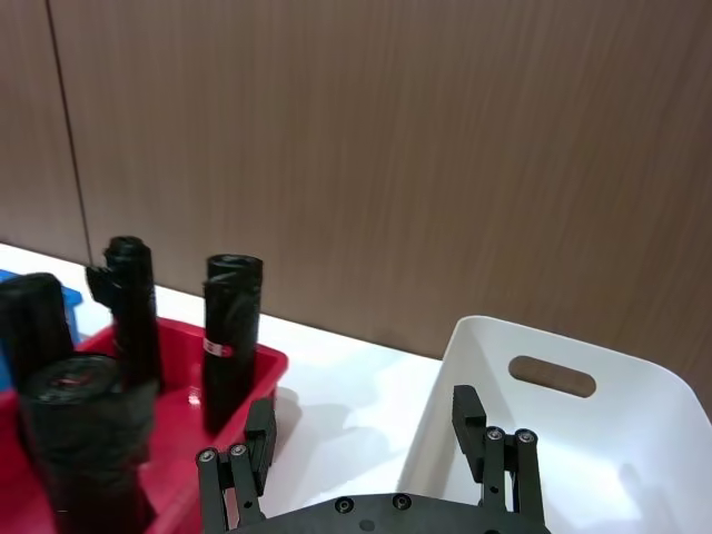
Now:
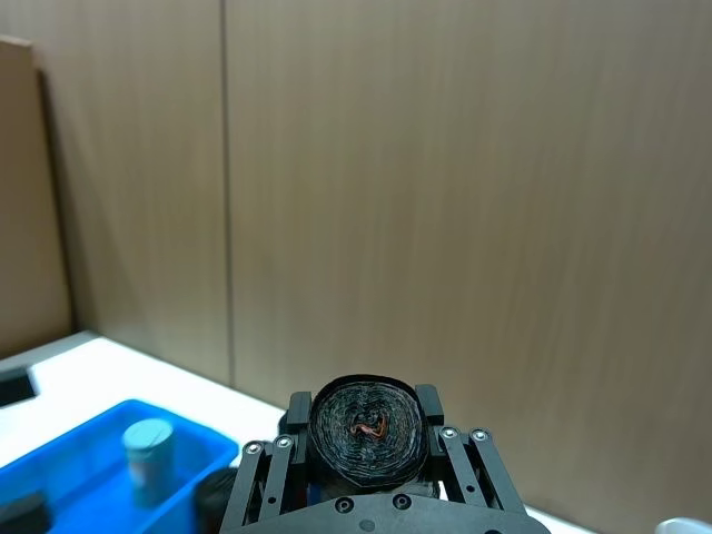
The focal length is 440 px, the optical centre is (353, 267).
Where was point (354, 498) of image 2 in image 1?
on the gripper
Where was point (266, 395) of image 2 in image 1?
hidden
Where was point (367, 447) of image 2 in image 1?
moved
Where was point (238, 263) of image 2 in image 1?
[79, 123]
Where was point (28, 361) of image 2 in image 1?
out of view
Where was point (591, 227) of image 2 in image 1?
[417, 63]
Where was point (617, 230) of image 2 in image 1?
[440, 65]
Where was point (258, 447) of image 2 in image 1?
on the gripper
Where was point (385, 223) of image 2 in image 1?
[228, 67]
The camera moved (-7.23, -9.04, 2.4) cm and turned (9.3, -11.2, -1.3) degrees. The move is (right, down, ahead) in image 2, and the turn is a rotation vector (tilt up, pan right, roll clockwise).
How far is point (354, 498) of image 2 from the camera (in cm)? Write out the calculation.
In image 1: it moves with the camera, so can't triangulate
Estimated depth ≈ 10.6 cm
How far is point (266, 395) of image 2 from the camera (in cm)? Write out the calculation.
In image 1: hidden, so can't triangulate
Estimated depth ≈ 66.9 cm
